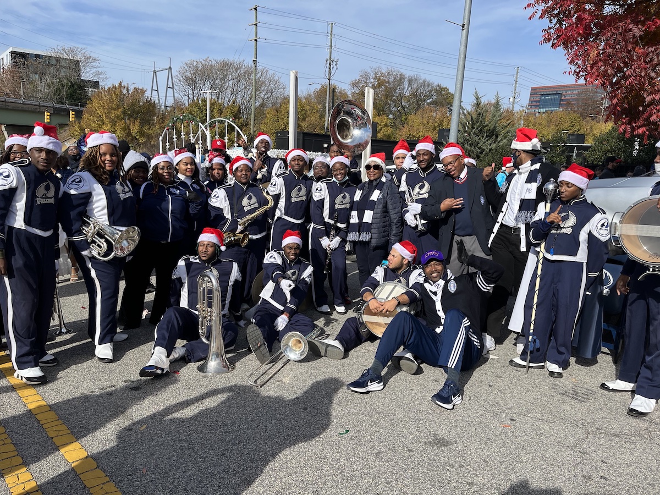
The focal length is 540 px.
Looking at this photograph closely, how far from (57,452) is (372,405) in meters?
2.26

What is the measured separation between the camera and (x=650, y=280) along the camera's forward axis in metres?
4.39

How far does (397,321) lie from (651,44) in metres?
6.35

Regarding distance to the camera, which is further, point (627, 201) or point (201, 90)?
point (201, 90)

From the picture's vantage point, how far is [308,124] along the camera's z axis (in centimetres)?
5712

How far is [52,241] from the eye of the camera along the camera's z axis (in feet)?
15.8

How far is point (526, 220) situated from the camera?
5.69m

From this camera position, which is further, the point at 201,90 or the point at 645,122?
the point at 201,90

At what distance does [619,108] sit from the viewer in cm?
856

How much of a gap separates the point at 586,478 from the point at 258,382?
2.59 meters

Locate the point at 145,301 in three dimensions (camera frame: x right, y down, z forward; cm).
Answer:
(-255, 74, 742)

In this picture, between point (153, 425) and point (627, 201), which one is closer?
point (153, 425)

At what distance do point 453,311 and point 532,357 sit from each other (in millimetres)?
1082

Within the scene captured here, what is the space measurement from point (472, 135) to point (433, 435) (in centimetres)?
2505

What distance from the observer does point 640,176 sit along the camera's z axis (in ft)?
24.4

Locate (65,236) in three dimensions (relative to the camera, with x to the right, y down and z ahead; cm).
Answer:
(-318, -14, 646)

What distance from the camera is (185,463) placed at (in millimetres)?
3355

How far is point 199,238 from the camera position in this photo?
5.69 metres

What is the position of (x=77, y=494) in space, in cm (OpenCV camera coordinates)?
(-142, 139, 303)

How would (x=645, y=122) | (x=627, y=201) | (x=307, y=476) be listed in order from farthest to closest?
(x=645, y=122)
(x=627, y=201)
(x=307, y=476)

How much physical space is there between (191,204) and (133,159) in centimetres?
82

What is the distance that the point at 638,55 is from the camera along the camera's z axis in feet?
25.5

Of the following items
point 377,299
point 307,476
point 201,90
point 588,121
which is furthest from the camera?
point 588,121
